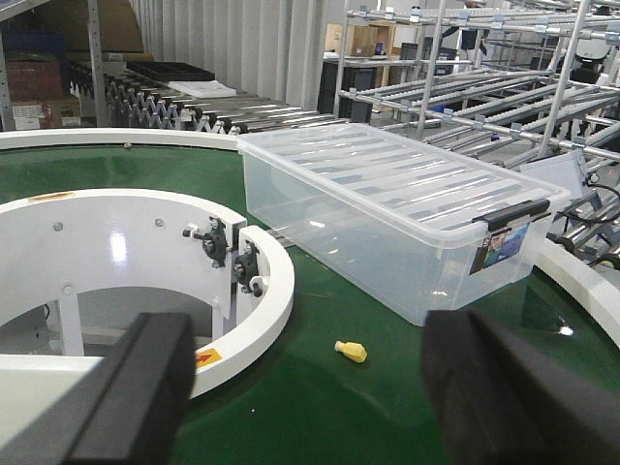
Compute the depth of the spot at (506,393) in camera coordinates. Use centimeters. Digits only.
9.5
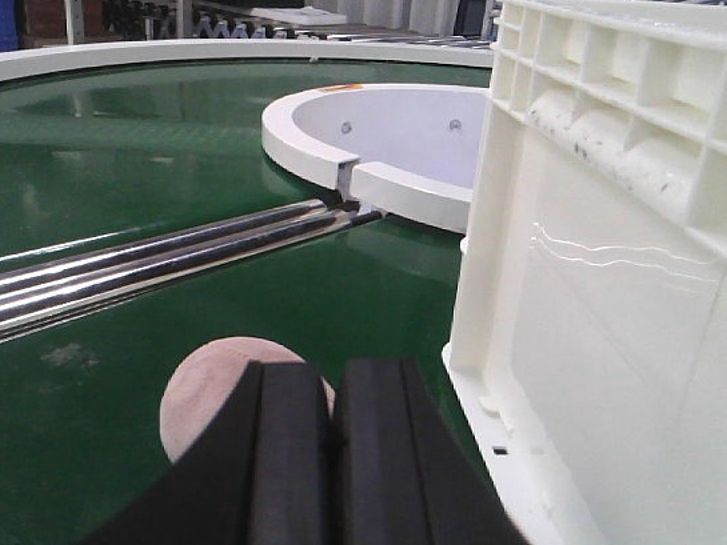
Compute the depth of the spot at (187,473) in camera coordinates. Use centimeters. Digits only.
8.3
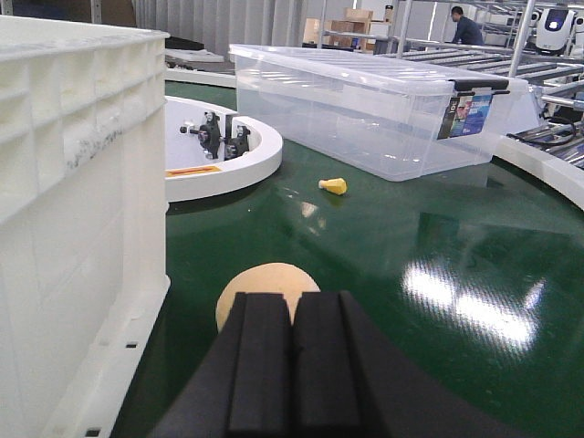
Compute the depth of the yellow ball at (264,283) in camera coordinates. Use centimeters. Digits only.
33.0
